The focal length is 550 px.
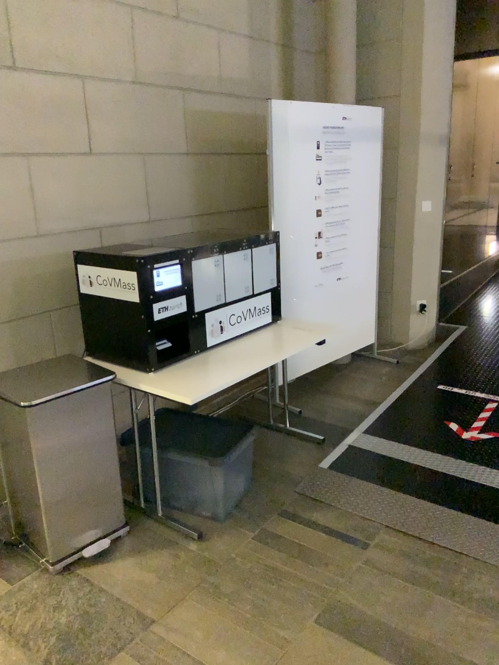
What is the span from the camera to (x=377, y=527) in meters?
2.44

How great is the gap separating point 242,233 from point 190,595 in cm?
248

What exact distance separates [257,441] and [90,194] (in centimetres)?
169

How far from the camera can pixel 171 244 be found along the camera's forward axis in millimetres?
3402

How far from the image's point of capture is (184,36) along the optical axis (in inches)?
135

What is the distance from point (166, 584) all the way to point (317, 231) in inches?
95.0

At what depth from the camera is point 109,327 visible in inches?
98.4

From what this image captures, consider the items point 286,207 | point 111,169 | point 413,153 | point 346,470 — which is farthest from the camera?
point 413,153

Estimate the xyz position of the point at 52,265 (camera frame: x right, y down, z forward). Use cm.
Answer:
(-102, -31, 288)

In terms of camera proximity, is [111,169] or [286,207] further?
[286,207]

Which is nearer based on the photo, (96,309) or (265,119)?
(96,309)

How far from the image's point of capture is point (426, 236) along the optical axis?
4.50 m

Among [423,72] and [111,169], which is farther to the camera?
[423,72]

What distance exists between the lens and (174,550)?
2354 mm

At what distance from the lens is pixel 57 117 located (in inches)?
110

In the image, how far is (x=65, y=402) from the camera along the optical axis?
2.14m

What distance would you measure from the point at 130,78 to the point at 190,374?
1.82 m

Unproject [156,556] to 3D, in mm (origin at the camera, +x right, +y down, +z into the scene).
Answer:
(-389, 970, 2326)

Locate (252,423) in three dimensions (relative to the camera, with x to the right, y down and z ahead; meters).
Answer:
(0.02, 0.62, 3.47)

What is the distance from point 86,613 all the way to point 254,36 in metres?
3.77

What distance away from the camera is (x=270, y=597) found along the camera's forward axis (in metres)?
2.07

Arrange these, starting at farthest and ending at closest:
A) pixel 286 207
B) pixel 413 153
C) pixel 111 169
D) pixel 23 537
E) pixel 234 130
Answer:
pixel 413 153
pixel 234 130
pixel 286 207
pixel 111 169
pixel 23 537

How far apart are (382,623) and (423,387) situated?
2.09 meters
